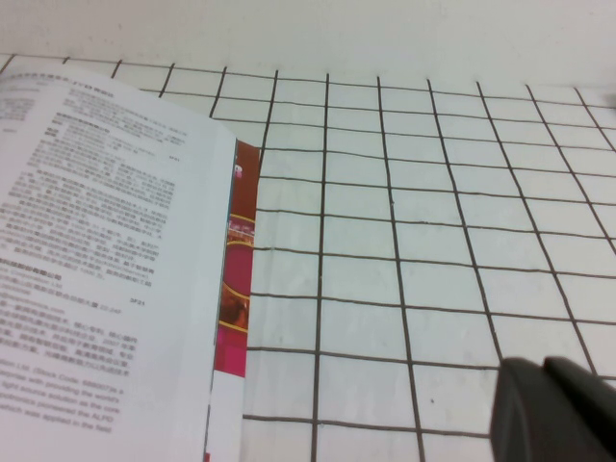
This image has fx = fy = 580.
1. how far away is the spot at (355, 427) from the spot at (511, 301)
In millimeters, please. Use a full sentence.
The spot at (355, 427) lies at a distance from the spot at (511, 301) of about 131 millimetres.
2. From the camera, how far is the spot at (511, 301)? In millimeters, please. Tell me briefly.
The spot at (511, 301) sits 339 millimetres from the camera.
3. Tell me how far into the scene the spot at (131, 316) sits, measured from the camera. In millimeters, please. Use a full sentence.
The spot at (131, 316) has a depth from the camera of 291 millimetres.
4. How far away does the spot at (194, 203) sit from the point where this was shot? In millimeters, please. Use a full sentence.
The image puts the spot at (194, 203) at a depth of 361 millimetres.
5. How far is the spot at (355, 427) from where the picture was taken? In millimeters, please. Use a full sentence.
In this image, the depth of the spot at (355, 427) is roughly 268 millimetres.
